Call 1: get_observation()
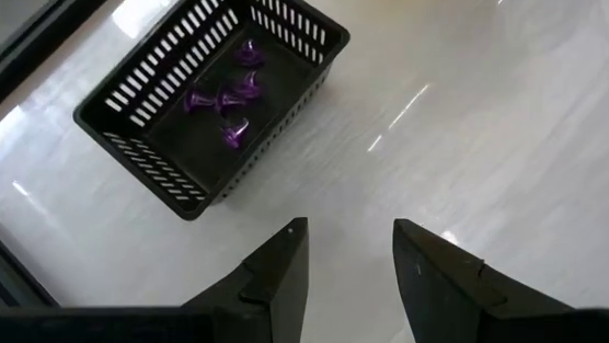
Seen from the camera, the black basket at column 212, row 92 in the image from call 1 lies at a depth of 28.1 centimetres.
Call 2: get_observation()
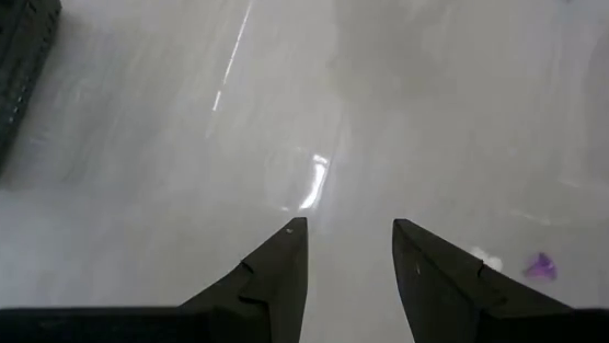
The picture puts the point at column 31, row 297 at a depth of 22.1 centimetres.
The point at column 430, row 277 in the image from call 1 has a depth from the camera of 7.7 centimetres.
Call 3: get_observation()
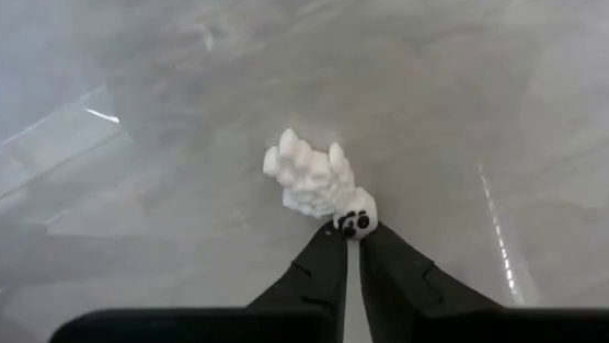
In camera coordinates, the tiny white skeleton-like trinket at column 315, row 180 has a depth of 8.1 centimetres.
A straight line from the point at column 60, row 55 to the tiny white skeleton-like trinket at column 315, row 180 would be 6.1 centimetres long.
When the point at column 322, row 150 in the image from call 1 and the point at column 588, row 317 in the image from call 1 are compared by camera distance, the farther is the point at column 322, row 150 in the image from call 1.
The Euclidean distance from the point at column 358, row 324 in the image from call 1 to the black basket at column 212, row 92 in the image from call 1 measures 20.2 centimetres.
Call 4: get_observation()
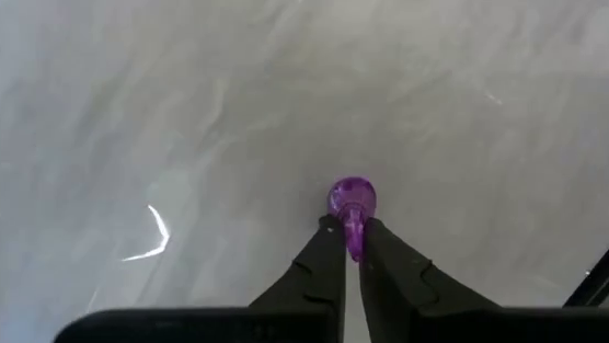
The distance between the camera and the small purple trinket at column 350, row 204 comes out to 10.7 centimetres.
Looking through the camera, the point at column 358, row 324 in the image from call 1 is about 23.6 centimetres away.
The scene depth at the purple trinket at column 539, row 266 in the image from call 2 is 28.0 centimetres.
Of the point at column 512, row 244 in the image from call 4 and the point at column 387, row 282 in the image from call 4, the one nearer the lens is the point at column 387, row 282 in the image from call 4.
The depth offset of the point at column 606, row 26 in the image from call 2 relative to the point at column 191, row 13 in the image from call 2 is 6.5 centimetres.
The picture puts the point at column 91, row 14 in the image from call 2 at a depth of 24.8 centimetres.
